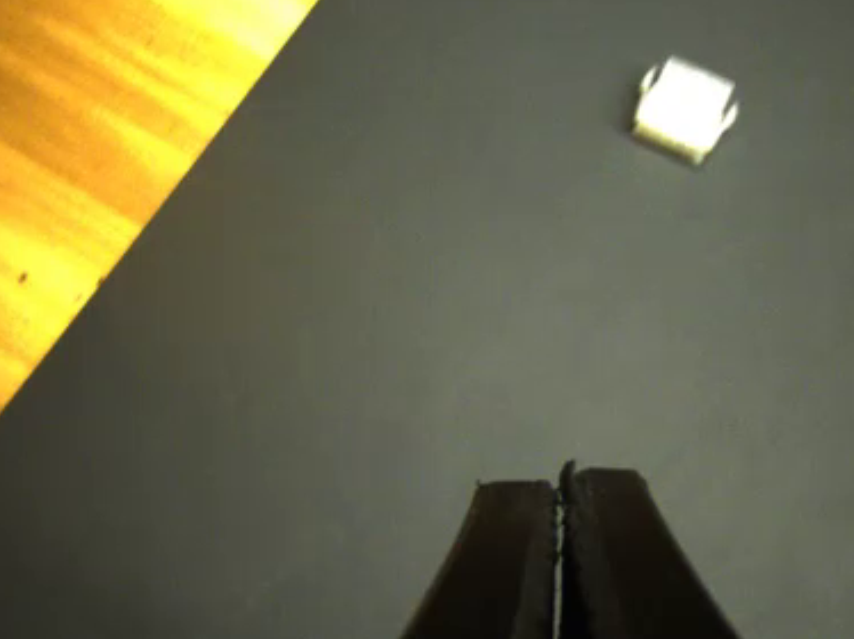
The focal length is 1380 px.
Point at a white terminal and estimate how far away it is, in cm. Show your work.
Position in the image: (686, 110)
Edge pixels: (639, 87), (728, 129)
Span in the image = √((728 - 639)² + (129 - 87)²) = 98 px
Actual span ≈ 2.6 cm
Depth = focal length · actual span / span in the image = 1380 · 2.6 / 98 = 36.6 cm
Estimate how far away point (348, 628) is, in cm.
32.4
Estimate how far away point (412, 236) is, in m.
0.36
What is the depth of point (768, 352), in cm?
36.2
